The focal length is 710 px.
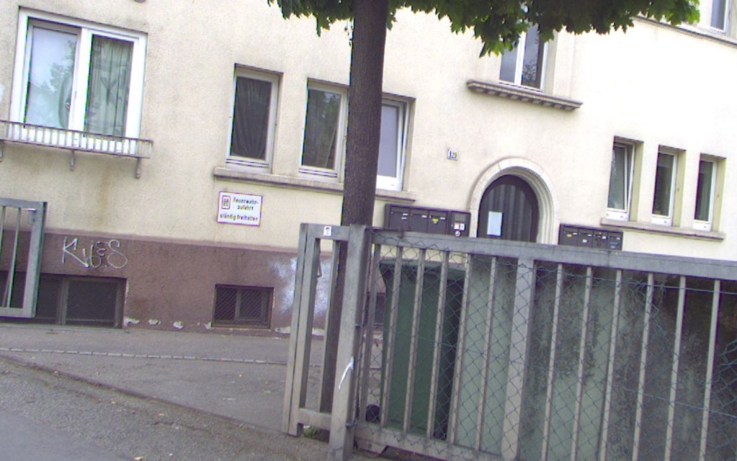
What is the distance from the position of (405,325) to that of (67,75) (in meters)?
5.24

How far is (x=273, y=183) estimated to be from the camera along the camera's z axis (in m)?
8.19

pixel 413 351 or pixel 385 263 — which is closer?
pixel 385 263

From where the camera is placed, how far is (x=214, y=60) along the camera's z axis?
7.95 m

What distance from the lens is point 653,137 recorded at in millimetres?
10354

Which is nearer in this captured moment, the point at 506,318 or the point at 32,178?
the point at 506,318

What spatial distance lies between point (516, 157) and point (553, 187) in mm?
689

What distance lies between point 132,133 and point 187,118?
59 cm

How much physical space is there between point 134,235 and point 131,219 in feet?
0.59

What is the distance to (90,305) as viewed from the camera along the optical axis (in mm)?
7610

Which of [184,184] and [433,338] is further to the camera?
[184,184]

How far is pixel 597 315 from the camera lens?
130 inches

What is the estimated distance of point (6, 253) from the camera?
23.3 feet

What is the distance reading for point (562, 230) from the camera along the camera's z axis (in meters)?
9.63

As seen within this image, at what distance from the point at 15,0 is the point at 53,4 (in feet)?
1.12

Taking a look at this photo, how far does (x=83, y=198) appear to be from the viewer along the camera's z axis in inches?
295

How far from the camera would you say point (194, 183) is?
25.8ft

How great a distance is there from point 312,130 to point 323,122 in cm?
41

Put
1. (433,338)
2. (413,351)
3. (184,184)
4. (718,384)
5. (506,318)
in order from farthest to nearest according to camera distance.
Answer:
(413,351) > (184,184) > (433,338) > (506,318) > (718,384)

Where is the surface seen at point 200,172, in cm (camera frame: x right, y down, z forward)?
(-183, -61, 790)

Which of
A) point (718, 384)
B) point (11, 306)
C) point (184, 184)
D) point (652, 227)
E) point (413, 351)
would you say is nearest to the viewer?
point (718, 384)

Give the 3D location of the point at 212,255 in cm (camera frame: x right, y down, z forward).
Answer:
(-170, 27, 790)

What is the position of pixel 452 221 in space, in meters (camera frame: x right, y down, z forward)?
(1.07, -0.11, 8.97)
